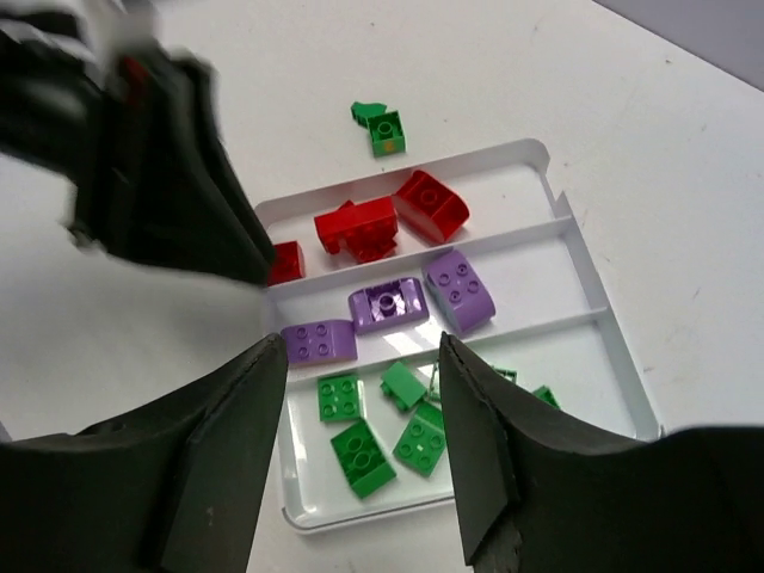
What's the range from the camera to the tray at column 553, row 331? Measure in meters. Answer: 0.379 meters
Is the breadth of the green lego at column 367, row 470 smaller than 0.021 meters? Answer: no
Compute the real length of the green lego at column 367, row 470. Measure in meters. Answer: 0.050 meters
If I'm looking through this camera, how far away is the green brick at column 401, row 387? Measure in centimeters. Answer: 34.9 centimeters
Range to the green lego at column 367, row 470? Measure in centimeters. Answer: 33.9 centimeters
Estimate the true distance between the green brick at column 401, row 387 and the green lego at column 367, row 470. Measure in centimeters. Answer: 6.5 centimeters
